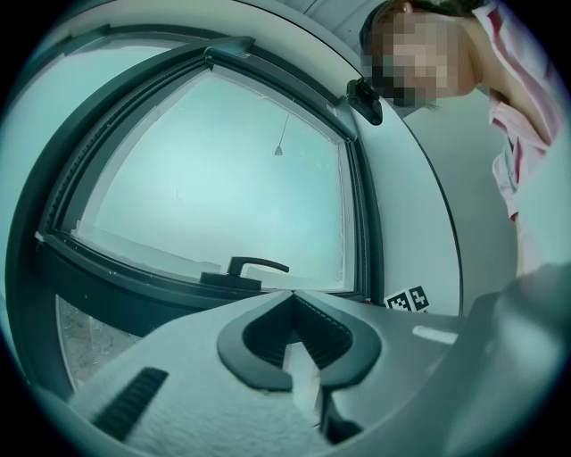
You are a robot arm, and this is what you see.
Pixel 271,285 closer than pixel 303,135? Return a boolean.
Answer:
True
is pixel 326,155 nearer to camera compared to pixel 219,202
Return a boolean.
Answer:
False
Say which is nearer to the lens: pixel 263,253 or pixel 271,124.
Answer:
Of pixel 263,253 and pixel 271,124, nearest the camera position is pixel 263,253.
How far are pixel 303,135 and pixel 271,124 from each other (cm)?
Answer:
The straight-line distance between pixel 303,135 and pixel 271,124 is 16.0 centimeters.
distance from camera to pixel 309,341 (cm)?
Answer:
The distance between the lens and pixel 309,341 is 8.4 centimeters.
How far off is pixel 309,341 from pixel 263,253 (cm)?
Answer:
Straight-line distance, pixel 263,253 to pixel 309,341: 25.1 centimeters.
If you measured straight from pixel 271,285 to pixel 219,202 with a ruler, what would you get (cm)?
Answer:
Taking depth into account, pixel 271,285 and pixel 219,202 are 23.5 centimeters apart.
